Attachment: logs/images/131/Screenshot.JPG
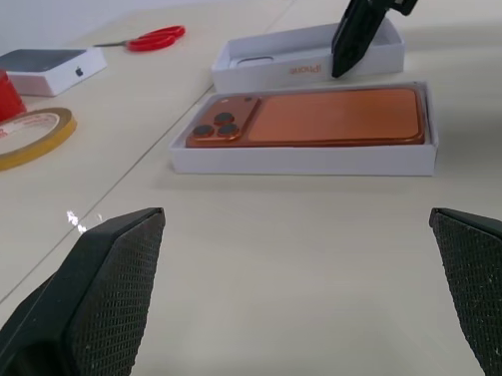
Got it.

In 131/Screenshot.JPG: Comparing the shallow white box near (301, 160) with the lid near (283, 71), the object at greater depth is the lid.
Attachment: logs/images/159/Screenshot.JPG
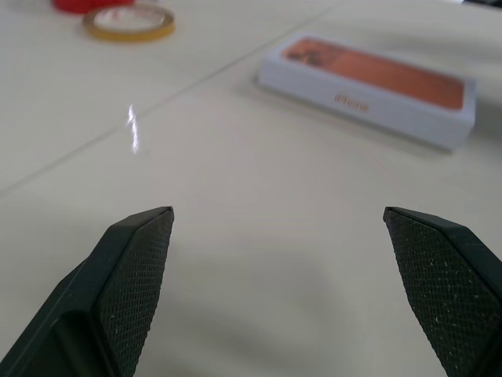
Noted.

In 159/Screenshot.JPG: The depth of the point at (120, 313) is 6.4 centimetres.
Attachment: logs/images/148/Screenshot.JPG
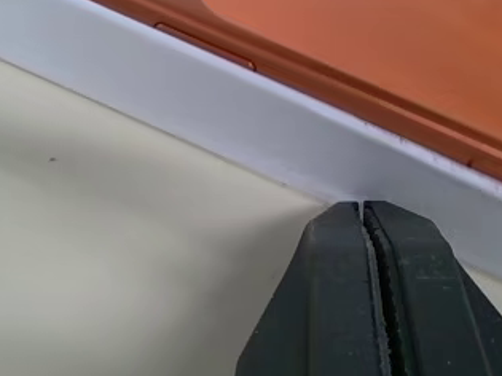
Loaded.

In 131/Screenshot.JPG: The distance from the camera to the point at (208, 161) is 27.0 centimetres.
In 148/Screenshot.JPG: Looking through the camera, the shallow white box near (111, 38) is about 9.7 centimetres away.
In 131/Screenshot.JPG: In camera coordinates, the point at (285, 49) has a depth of 43.4 centimetres.
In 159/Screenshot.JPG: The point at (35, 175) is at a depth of 19.4 centimetres.
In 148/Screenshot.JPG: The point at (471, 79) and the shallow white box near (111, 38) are 5.8 centimetres apart.
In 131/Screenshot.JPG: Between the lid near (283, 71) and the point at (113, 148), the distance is 16.7 centimetres.
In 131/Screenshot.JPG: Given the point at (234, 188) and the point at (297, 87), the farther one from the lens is the point at (297, 87).
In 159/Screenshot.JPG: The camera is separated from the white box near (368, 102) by 25.4 centimetres.
